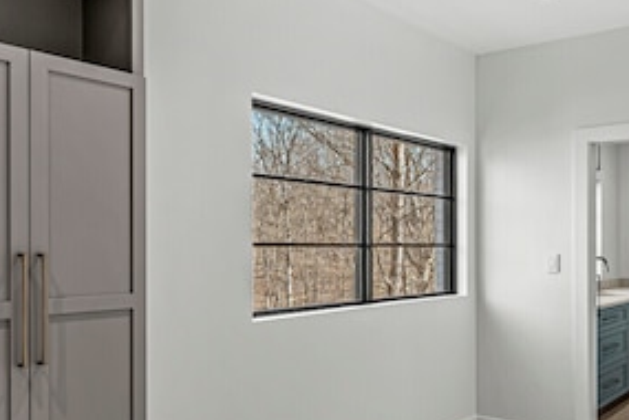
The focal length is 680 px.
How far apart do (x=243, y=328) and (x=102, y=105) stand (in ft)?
4.15

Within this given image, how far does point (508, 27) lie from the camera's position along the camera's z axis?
161 inches

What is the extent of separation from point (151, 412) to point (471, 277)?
2.45 metres

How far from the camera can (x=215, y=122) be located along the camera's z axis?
10.1ft

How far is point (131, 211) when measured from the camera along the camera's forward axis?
2324 millimetres

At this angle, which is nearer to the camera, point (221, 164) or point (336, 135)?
point (221, 164)

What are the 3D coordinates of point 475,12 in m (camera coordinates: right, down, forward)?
(0.94, -1.14, 3.88)

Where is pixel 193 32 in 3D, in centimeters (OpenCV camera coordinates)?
(-47, -73, 303)

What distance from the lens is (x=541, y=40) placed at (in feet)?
14.0

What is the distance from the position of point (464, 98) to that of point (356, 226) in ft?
4.42

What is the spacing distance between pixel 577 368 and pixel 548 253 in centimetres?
76

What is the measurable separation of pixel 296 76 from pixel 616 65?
6.56ft

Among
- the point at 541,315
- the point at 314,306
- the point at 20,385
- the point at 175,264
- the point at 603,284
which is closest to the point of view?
the point at 20,385

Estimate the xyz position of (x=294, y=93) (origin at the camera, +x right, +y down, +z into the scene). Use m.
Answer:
(-0.07, -0.56, 3.44)

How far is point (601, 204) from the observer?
254 inches

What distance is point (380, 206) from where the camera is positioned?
159 inches

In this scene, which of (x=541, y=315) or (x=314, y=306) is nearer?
(x=314, y=306)

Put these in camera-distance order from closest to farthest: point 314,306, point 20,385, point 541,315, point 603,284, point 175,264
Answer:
point 20,385, point 175,264, point 314,306, point 541,315, point 603,284

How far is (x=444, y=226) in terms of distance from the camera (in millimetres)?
4573

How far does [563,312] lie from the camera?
4.12m

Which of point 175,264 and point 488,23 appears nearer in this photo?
point 175,264

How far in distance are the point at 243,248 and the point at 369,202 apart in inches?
40.6

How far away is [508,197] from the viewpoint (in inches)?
175
